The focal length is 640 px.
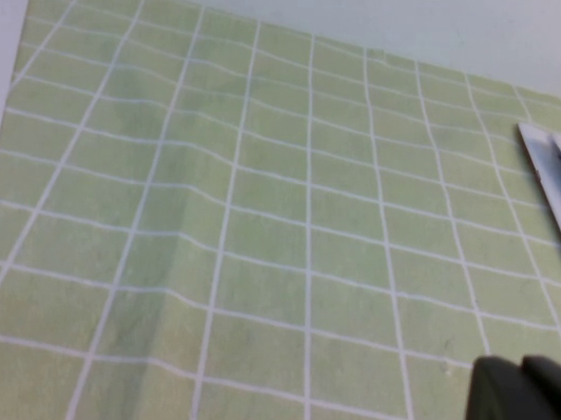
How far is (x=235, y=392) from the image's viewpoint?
267mm

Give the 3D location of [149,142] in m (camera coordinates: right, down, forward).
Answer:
(-0.077, -0.040, 0.378)

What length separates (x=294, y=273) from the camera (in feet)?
1.090

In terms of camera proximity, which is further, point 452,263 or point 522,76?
point 522,76

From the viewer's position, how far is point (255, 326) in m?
0.297

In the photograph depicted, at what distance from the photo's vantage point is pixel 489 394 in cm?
10.3

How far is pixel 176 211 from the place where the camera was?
1.109 ft

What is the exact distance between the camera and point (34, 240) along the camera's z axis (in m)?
0.295

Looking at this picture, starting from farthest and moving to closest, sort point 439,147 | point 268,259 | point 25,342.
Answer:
point 439,147
point 268,259
point 25,342

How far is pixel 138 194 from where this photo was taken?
0.341 meters

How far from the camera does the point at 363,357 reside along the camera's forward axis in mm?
303

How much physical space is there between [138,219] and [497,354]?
0.197 meters

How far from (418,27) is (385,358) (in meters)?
0.350

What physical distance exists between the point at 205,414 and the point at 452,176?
0.888 feet

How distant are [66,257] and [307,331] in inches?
4.64

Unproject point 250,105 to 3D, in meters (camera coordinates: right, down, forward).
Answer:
(-0.021, -0.072, 0.443)

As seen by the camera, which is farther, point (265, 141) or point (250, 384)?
point (265, 141)

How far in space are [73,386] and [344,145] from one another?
258 millimetres

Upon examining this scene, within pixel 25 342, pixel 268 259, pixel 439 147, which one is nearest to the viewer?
pixel 25 342

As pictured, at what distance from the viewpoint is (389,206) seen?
15.87 inches

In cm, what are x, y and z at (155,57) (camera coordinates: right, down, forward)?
(-8.8, -10.7, 45.4)

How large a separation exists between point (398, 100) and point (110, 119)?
239mm
